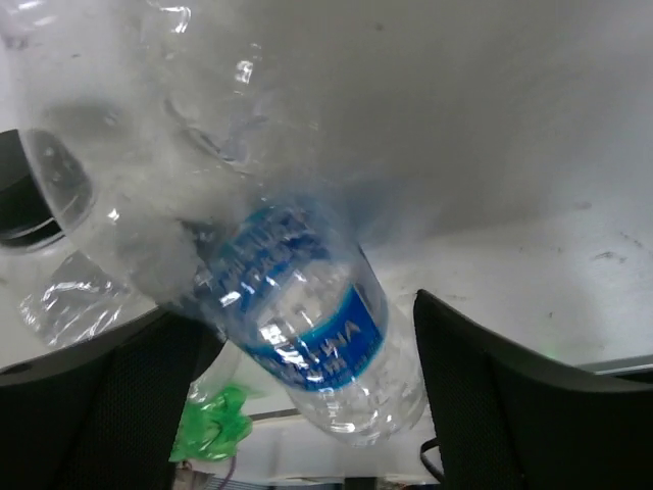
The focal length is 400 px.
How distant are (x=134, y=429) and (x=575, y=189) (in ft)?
0.508

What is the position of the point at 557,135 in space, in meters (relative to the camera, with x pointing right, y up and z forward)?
(0.070, 0.035, 0.121)

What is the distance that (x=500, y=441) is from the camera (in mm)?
75

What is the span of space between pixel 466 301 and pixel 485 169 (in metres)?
0.093

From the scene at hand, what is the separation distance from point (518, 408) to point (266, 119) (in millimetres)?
101

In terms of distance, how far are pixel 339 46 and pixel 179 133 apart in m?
0.056

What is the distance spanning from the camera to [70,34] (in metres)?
0.104

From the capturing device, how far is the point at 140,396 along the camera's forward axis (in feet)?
0.324

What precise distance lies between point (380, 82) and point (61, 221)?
0.322 feet

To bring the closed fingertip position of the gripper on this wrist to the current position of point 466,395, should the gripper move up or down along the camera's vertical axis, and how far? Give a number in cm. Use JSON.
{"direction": "down", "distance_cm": 1.7}

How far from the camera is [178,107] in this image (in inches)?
4.69

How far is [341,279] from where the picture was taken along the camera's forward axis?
0.120m

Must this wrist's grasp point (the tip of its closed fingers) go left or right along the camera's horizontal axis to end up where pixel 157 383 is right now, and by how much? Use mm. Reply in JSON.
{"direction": "left", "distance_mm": 40}

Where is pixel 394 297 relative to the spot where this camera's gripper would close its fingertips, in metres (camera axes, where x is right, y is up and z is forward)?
(0.041, -0.008, 0.059)

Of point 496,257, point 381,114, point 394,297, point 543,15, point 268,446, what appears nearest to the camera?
point 543,15

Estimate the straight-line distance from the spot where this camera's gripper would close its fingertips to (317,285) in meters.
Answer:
0.034

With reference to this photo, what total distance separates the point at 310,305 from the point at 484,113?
0.075m

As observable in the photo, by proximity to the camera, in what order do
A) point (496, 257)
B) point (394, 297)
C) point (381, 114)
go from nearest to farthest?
point (381, 114) → point (496, 257) → point (394, 297)

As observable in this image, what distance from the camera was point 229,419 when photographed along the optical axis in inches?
13.24

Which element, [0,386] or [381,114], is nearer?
[0,386]

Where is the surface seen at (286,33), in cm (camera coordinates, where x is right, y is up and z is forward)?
(-1.0, 5.5, 10.1)

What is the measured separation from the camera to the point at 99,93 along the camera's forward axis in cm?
11.8

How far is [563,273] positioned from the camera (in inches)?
7.13

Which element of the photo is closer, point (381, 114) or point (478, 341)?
point (478, 341)

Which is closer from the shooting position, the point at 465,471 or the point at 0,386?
the point at 0,386

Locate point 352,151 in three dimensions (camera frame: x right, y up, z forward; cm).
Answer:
(0.8, 3.3, 13.1)

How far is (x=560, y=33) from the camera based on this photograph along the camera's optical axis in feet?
0.318
